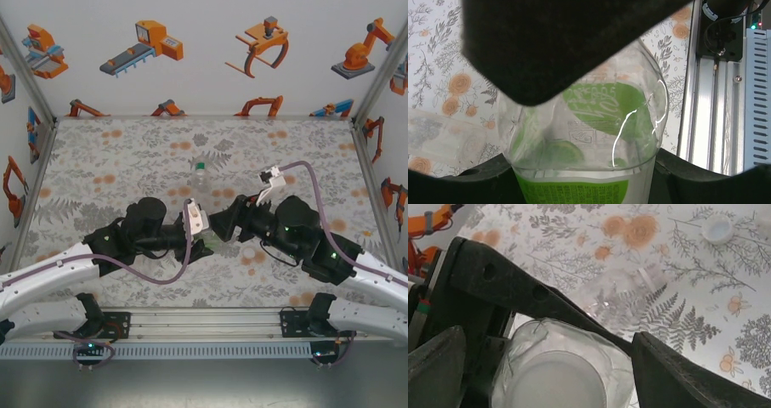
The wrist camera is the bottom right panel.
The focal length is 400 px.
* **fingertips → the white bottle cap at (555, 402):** 1.2in.
